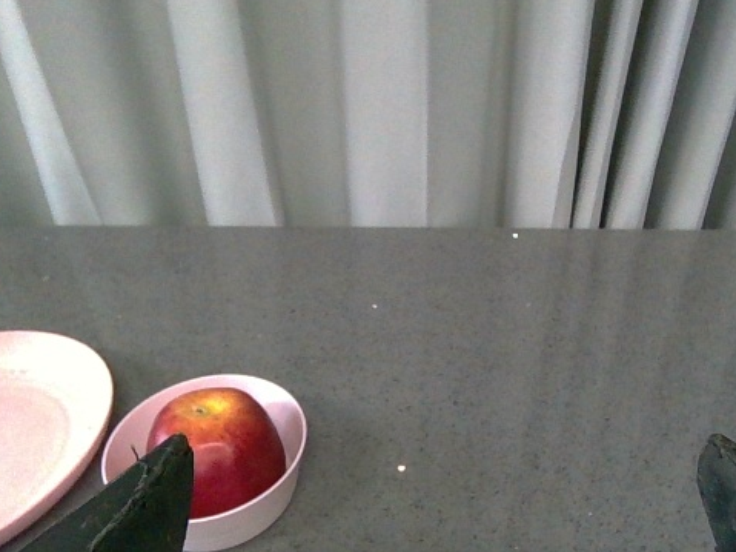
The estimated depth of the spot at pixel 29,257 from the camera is 687 millimetres.
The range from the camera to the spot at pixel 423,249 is 681 millimetres.
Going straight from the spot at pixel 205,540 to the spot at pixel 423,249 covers 414 millimetres.
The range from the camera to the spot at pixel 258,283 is 621 millimetres.
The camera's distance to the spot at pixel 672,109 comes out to 631 millimetres.
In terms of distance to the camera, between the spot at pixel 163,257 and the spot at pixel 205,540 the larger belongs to the spot at pixel 163,257.
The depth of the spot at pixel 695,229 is 698 millimetres.
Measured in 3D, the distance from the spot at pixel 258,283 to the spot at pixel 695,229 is 500 millimetres.
